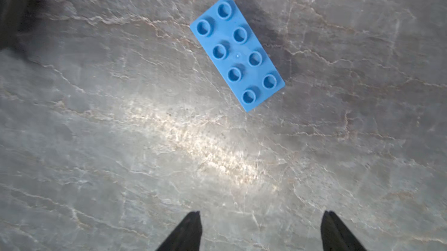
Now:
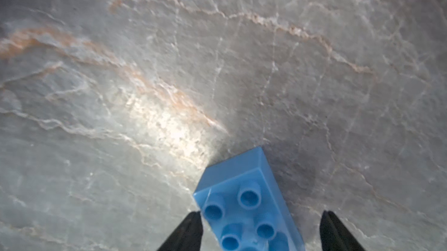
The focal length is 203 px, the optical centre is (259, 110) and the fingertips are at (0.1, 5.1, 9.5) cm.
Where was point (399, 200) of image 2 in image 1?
[346, 23]
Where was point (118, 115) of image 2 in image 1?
[137, 2]
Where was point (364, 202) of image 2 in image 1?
[320, 31]
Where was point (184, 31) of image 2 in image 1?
out of view
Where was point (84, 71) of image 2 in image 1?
out of view
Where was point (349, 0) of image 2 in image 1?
out of view
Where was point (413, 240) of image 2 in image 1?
[368, 58]
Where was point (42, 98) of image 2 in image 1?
[88, 2]
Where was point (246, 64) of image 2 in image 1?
out of view
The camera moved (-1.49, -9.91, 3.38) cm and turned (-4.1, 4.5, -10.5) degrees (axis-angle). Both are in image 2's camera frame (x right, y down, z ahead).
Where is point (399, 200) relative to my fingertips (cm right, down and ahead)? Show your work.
In image 1: (346, 23)
Lens distortion: small
Corrected for the turn = (346, 23) rotated by (4.1, -4.5, 10.5) degrees = (346, 25)
Shift in y = 25 − 200 = -175 px
Pixels from centre = 25 − 110 = -85 px
Depth = (focal length × move down − pixels from centre × move ahead) ÷ shift = (203 × (-9.91) − (-85) × 3.38) ÷ (-175) = (-2011.73 − (-287.3)) ÷ (-175) = -1724.43 ÷ (-175) = 9.9 cm
Right of the camera ≈ 6.8 cm
Down from the camera ≈ 4.1 cm
From the fingertips = (right, down, depth) − fingertips = (6.8, 4.1, 9.9) − (0.1, 5.1, 9.5) = (6.7, -1.0, 0.4) cm
Would closing now pinch that exact spot? no
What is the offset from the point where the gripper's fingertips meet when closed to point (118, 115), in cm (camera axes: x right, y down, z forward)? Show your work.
In image 1: (137, 2)
Lens distortion: small
Corrected for the turn = (137, 2) rotated by (4.1, -4.5, 10.5) degrees = (134, -48)
Shift in y = -48 − 115 = -163 px
Pixels from centre = -48 − 110 = -158 px
Depth = (focal length × move down − pixels from centre × move ahead) ÷ shift = (203 × (-9.91) − (-158) × 3.38) ÷ (-163) = (-2011.73 − (-534.04)) ÷ (-163) = -1477.69 ÷ (-163) = 9.1 cm
Right of the camera = (x − centre x) × depth ÷ focal length = (118 − 259) × 9.1 ÷ 203 = -6.3 cm
Down from the camera = (y − centre y) × depth ÷ focal length = (115 − 110) × 9.1 ÷ 203 = 0.2 cm
From the fingertips = (right, down, depth) − fingertips = (-6.3, 0.2, 9.1) − (0.1, 5.1, 9.5) = (-6.4, -4.9, -0.4) cm
Would closing now pinch that exact spot? no
